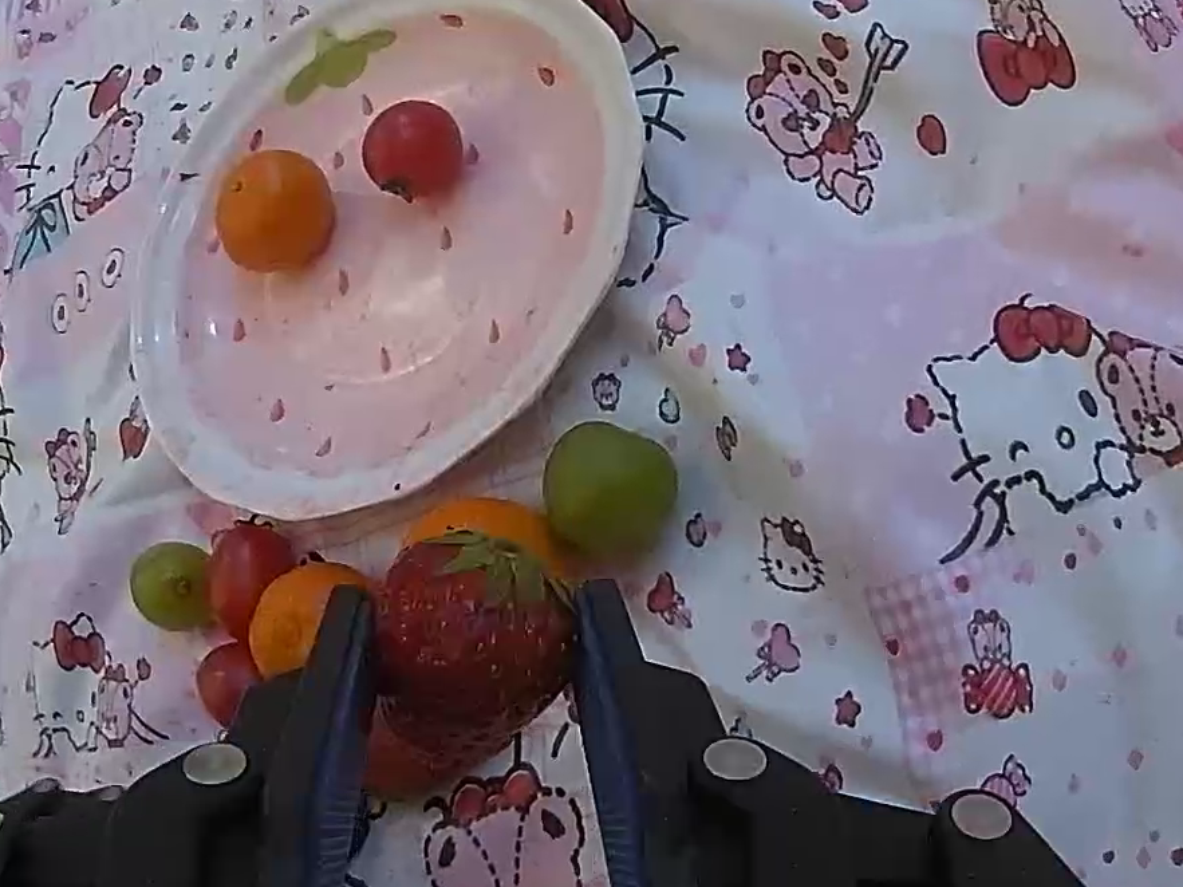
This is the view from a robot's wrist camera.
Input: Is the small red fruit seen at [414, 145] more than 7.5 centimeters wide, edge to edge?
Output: No.
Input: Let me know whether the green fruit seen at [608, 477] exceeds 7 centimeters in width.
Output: No.
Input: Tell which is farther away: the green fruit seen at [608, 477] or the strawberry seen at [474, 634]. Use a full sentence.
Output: Comparing the green fruit seen at [608, 477] with the strawberry seen at [474, 634], the object at greater depth is the green fruit.
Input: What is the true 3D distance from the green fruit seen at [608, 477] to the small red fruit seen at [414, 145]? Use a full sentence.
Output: The 3D distance between the green fruit seen at [608, 477] and the small red fruit seen at [414, 145] comes to 12.9 centimeters.
